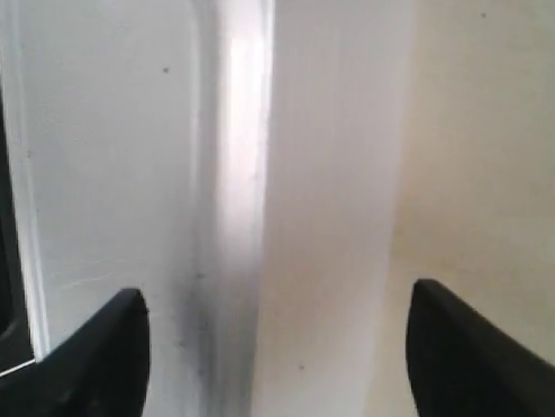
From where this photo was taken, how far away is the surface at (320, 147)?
6.3 inches
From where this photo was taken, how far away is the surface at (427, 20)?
5.2 inches
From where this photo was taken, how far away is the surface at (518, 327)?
5.1 inches
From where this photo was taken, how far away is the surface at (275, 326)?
7.0 inches
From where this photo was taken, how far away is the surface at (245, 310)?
6.8 inches
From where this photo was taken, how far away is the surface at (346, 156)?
6.1 inches
